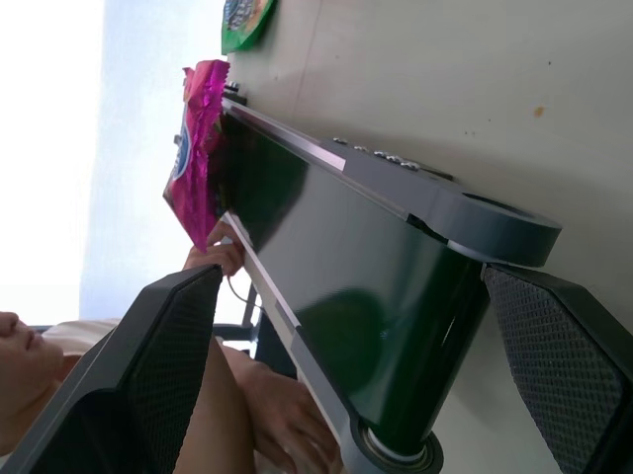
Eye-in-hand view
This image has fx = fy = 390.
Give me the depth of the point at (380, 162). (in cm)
14.2 cm.
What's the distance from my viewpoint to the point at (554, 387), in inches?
2.8 in.
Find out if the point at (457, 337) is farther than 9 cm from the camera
Yes.
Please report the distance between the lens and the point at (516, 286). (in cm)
8.5 cm.
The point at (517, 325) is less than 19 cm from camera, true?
Yes.
